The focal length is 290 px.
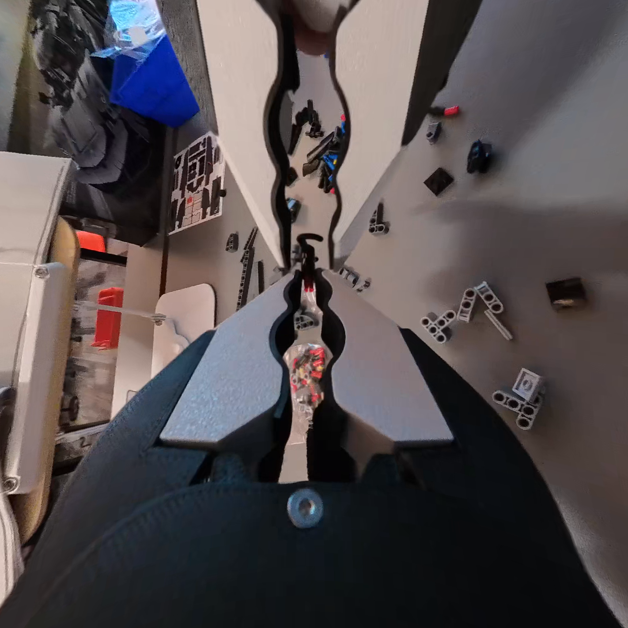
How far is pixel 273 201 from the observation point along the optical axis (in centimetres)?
11.9

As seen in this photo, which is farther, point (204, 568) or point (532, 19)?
point (532, 19)

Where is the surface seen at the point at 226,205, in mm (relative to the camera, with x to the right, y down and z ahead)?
(-123, -154, 405)

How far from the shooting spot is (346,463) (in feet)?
0.841

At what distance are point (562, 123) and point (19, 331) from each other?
471 millimetres

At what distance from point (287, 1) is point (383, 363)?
0.128 metres

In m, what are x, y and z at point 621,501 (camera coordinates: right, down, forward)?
(0.162, 0.098, 0.163)

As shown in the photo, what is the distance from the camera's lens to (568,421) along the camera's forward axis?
7.01 inches

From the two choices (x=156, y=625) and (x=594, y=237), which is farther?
(x=594, y=237)

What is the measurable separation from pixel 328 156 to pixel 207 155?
0.255m

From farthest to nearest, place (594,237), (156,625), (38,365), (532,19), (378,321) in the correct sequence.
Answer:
(38,365) > (532,19) > (594,237) > (378,321) > (156,625)

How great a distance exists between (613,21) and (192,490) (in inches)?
12.50

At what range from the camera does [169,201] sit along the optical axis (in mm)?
511

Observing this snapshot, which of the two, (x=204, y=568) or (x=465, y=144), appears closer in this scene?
(x=204, y=568)

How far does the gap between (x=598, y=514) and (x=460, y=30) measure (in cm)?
23.7

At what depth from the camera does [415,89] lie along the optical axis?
0.089 metres

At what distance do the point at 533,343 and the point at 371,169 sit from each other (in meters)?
0.161

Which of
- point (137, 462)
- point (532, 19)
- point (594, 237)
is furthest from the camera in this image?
point (532, 19)

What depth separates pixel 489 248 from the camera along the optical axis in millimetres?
208

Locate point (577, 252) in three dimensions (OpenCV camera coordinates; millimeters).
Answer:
(159, -38, 180)

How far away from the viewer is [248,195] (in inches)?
4.74

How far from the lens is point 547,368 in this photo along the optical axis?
7.29 inches

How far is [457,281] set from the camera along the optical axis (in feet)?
0.719
